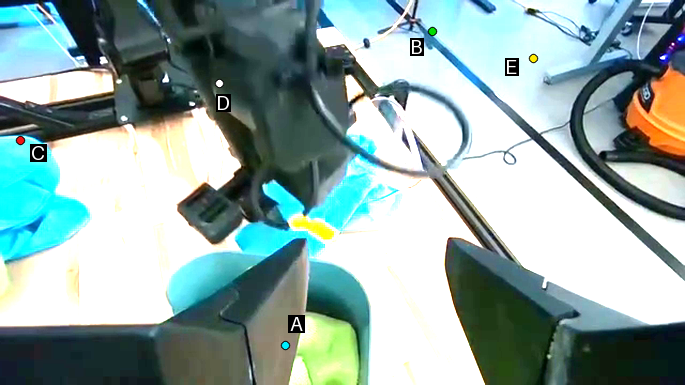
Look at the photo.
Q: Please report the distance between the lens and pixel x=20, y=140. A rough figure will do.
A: 42 cm
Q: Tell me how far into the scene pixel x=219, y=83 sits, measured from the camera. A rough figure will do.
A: 20 cm
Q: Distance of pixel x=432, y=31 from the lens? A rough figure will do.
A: 257 cm
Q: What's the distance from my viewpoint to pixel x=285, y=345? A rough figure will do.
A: 8 cm
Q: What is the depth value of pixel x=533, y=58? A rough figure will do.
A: 241 cm
